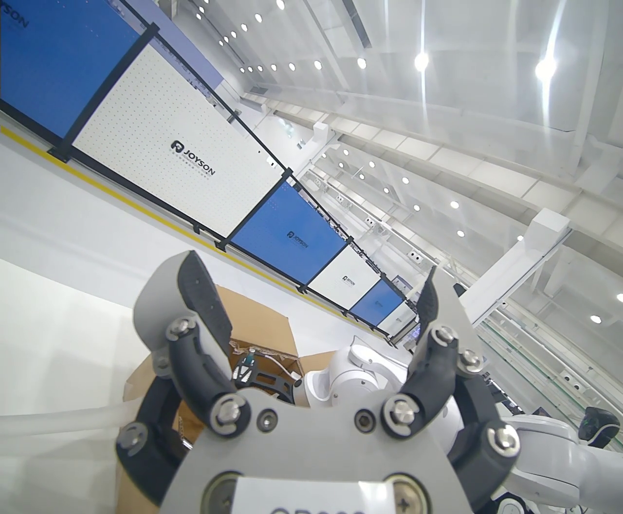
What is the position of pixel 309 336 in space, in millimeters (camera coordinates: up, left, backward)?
(-948, 90, -2797)

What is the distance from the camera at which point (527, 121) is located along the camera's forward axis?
566.8 cm

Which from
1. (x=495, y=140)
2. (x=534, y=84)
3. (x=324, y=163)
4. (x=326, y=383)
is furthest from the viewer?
(x=324, y=163)

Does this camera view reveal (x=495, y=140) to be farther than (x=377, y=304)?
Yes

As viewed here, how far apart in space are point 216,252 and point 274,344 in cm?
222.2

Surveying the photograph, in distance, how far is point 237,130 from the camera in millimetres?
2074

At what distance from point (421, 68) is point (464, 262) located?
6298 millimetres

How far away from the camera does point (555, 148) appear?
5.537m

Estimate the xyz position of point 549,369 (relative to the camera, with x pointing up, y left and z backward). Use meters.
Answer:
(-3.602, -7.472, -6.850)

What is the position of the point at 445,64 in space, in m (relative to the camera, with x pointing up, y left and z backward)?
(5.334, -3.517, -6.044)

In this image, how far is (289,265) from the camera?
3315 millimetres

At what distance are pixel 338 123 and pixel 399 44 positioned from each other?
13.219 ft

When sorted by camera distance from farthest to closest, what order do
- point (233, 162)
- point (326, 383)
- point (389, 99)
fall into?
point (389, 99) → point (233, 162) → point (326, 383)

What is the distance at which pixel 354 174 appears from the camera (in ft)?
32.230

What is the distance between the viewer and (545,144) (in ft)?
18.599

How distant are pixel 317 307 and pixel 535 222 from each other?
19.498 feet

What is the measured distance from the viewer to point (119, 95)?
5.199 ft

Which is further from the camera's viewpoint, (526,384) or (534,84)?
(526,384)

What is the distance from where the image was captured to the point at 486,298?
606.4cm

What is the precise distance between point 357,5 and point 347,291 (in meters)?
8.097

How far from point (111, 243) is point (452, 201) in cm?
924.4

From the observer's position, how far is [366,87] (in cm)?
829.4

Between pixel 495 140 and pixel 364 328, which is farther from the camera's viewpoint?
pixel 495 140
